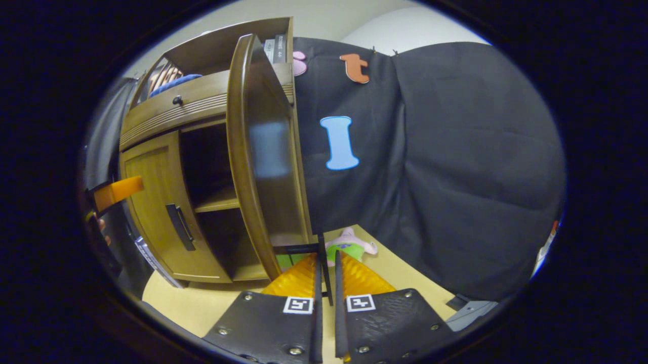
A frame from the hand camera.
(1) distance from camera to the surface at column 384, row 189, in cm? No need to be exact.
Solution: 94 centimetres from the camera.
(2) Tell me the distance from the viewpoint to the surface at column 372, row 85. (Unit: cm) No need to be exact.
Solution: That's 78 centimetres.
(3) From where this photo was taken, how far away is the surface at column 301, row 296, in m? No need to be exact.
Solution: Roughly 0.07 metres from the viewpoint.
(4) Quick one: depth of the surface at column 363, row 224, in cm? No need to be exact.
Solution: Depth: 94 centimetres.
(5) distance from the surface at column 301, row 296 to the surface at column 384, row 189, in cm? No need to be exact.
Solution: Close to 95 centimetres.
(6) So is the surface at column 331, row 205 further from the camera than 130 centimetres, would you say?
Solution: No
